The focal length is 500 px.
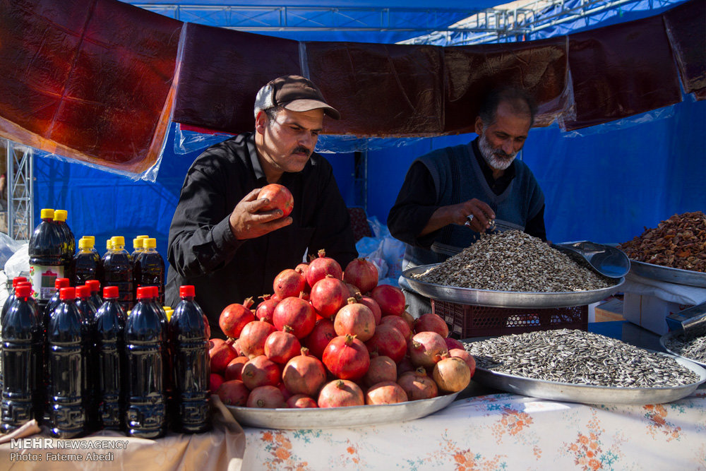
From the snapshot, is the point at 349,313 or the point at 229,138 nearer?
the point at 349,313

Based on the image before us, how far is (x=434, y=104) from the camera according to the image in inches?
118

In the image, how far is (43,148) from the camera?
2.24m

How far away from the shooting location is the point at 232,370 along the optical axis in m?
1.45

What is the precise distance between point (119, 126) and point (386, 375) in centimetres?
177

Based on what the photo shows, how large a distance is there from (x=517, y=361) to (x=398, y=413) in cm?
58

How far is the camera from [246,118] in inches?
103

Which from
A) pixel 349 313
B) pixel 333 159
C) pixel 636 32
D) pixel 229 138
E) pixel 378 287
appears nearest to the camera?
pixel 349 313

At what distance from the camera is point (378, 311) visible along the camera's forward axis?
1567 mm

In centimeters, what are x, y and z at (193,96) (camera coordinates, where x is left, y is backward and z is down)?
(78, -244, -68)

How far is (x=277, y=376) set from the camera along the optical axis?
1.41m

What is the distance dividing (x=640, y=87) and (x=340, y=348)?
109 inches

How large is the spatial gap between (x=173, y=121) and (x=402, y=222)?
1331 mm

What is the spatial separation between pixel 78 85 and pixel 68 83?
0.04 meters

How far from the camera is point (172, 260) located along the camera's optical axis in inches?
80.1

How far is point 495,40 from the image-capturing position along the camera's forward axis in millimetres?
6477

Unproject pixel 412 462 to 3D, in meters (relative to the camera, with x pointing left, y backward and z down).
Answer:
(-0.16, -1.38, 0.62)

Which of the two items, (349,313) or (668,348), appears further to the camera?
(668,348)

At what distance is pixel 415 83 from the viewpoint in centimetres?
288

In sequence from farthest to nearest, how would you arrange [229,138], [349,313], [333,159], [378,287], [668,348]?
[333,159] > [229,138] > [668,348] > [378,287] > [349,313]

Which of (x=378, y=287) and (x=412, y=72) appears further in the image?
(x=412, y=72)

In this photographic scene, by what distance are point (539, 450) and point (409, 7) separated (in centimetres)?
564

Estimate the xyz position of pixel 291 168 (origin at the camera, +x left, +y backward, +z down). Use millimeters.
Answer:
(269, -2180, -292)
